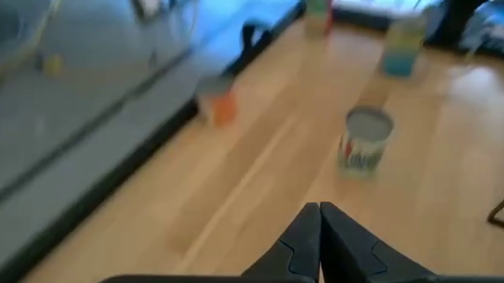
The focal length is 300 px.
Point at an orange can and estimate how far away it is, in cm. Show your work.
Location: (216, 97)
Opposite edges: (213, 77), (219, 126)
Span in the image = √((219 − 213)² + (126 − 77)²) = 49 px
Real span ≈ 8.2 cm
Distance = focal length × real span / span in the image = 300 × 8.2 / 49 = 50.2 cm
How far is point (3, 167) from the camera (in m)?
1.473
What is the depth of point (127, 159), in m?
0.448
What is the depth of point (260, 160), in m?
0.461
